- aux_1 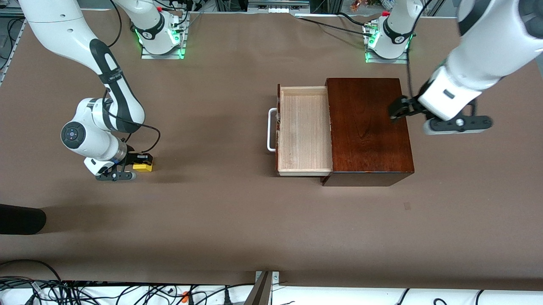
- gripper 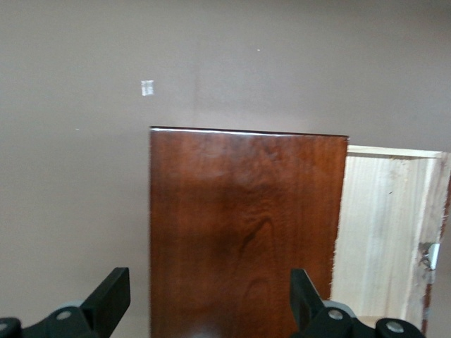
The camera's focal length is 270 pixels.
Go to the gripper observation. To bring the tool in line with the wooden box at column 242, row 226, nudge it right.
